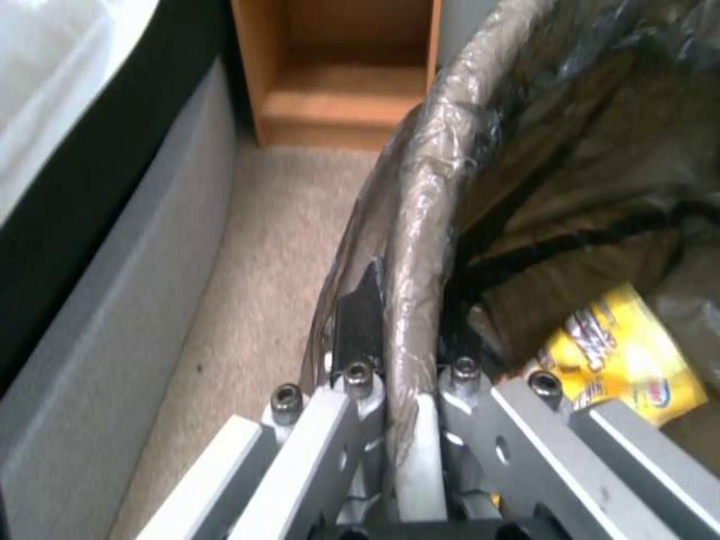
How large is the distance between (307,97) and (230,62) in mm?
183

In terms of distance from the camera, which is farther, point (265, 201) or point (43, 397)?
point (265, 201)

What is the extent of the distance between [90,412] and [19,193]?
0.203 metres

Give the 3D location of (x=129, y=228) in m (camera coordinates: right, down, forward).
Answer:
(-0.309, -0.045, 0.491)

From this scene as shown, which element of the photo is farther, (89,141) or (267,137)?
(267,137)

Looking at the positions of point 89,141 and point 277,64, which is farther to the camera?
point 277,64

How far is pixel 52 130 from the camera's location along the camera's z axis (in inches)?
13.47

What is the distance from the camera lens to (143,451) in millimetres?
524

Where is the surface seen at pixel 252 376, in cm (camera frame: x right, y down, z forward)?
(-17.0, 12.5, 58.6)

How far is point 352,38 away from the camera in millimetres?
1020

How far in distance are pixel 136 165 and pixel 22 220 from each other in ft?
0.574

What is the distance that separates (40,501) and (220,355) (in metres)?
0.263

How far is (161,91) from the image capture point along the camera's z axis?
54.5cm

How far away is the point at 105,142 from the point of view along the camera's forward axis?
0.444 metres

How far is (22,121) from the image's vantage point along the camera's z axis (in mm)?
314

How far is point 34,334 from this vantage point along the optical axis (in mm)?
383

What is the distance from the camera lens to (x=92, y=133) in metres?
0.421

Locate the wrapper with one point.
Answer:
[622, 360]
